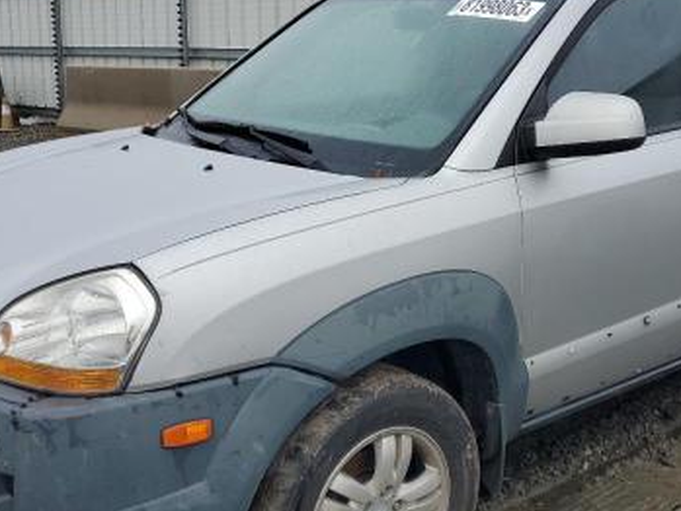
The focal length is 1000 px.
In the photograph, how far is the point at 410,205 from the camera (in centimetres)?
261

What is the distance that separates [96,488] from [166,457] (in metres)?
0.16

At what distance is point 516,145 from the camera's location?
2828mm

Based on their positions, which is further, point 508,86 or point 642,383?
point 642,383

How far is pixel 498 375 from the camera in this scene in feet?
9.20

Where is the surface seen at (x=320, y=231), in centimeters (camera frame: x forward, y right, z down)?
(244, -5, -6)

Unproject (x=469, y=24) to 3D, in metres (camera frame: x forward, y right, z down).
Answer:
(3.17, 0.41, -0.74)

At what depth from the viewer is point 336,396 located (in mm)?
2472

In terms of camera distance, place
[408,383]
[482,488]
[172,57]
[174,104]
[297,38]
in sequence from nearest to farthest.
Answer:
[408,383]
[482,488]
[297,38]
[174,104]
[172,57]

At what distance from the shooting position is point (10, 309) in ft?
7.55

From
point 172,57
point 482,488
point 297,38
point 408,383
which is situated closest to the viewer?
point 408,383

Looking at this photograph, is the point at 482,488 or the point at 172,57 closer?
the point at 482,488

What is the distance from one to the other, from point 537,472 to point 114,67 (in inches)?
428

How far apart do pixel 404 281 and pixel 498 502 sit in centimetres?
123

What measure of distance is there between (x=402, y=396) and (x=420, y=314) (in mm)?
211

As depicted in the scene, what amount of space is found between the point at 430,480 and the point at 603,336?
79 centimetres

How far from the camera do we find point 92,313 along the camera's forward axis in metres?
2.26

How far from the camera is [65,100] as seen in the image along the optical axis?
46.6 feet

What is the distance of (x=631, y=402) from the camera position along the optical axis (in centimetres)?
416

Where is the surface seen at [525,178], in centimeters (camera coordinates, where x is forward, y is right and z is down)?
(282, 53, -22)

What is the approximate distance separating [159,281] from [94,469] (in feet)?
1.38

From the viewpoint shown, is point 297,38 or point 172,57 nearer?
point 297,38

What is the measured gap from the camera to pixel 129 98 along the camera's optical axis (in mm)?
12837
